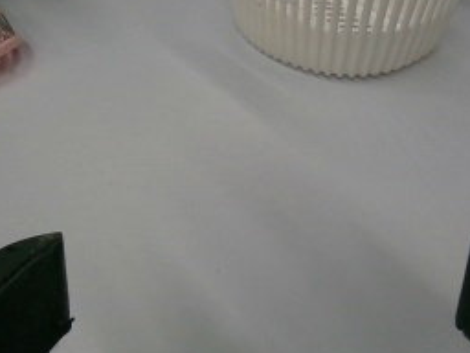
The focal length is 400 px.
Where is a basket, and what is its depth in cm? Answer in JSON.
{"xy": [336, 35], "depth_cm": 22.2}
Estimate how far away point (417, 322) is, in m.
0.15
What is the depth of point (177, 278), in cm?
17.6
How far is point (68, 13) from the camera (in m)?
0.33
